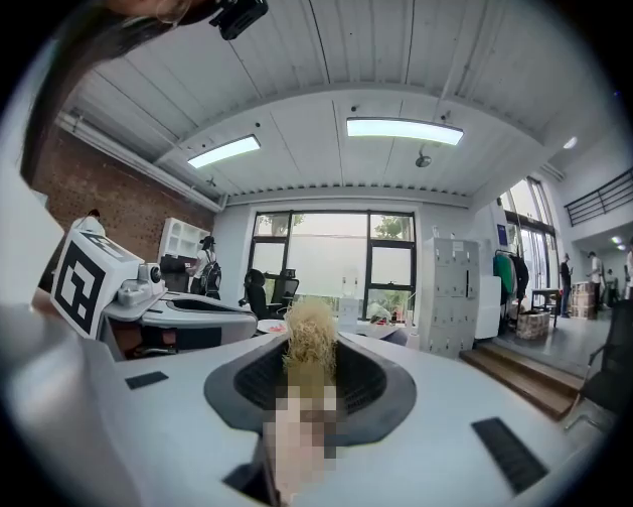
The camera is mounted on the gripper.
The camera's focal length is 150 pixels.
(1) From this vantage point, how far off is the scrubber at (310, 344)? Reply in plain English.
Solution: About 0.08 m.
(2) From this vantage point, how far off is the point at (321, 275)? Reply in plain English.
Solution: About 3.02 m.
(3) From this vantage point, how far off is the point at (279, 295)? Reply in plain English.
Solution: About 2.55 m.
(4) From this vantage point, how far off is the point at (420, 288)? Reply in plain English.
Solution: About 2.38 m.
